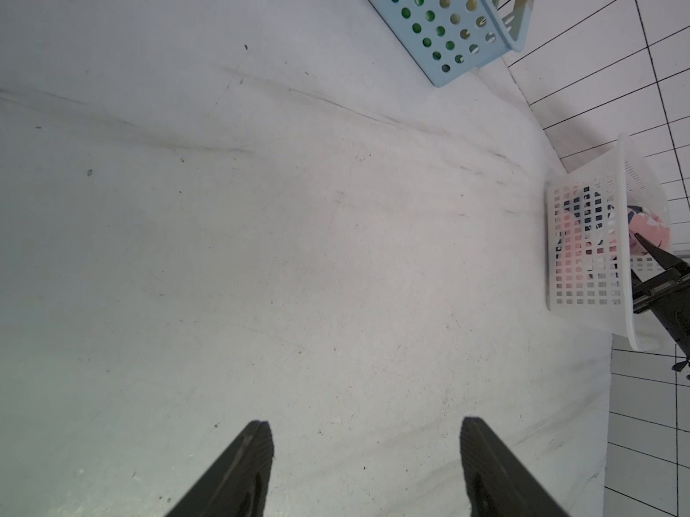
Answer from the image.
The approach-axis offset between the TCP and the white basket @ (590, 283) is 27.9 centimeters.
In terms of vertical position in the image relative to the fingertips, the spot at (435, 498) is further down.
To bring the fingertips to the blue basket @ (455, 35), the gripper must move 9.5 centimeters to the right, 13.8 centimeters up and 25.6 centimeters forward.
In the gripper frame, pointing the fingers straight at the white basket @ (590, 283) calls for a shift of 32.6 centimeters to the right and 11.5 centimeters down.
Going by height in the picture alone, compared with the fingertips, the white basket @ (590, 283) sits higher.
